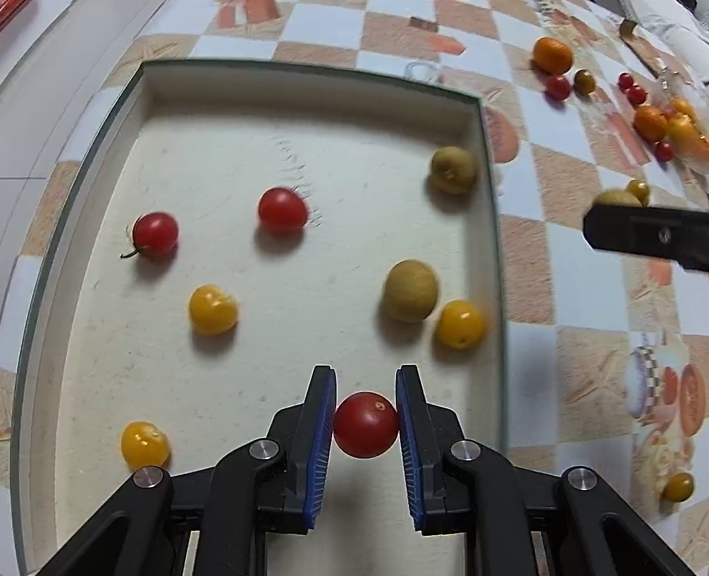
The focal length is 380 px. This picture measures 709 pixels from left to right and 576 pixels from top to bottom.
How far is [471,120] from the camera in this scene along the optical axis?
0.677ft

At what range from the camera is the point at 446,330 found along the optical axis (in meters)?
0.170

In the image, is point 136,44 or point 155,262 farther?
point 136,44

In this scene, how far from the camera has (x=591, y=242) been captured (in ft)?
0.420

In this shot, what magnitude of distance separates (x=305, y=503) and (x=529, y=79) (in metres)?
0.337

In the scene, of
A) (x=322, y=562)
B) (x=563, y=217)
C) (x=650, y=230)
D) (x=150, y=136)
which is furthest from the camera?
(x=563, y=217)

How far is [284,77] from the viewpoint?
7.63 inches

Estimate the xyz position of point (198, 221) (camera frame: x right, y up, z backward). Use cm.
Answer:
(-8.0, 3.4, -18.3)

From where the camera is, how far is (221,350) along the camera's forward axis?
6.46 inches

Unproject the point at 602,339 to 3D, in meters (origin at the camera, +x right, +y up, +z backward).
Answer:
(0.149, -0.032, -0.194)

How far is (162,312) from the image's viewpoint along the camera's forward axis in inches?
6.52

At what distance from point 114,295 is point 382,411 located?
0.475 ft

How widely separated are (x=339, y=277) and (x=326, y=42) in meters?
0.194

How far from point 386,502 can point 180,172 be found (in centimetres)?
19.9

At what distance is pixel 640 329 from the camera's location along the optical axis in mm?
200

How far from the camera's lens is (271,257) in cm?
18.1

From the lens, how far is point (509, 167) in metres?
0.226

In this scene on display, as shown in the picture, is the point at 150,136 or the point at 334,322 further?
the point at 150,136

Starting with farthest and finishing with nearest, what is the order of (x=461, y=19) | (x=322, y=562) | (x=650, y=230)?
1. (x=461, y=19)
2. (x=322, y=562)
3. (x=650, y=230)

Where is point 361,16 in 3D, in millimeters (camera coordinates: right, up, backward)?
(4, 232, -267)

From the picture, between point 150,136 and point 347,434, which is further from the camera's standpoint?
point 150,136

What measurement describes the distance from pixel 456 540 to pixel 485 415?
66 millimetres

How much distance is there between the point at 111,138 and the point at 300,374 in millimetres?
165
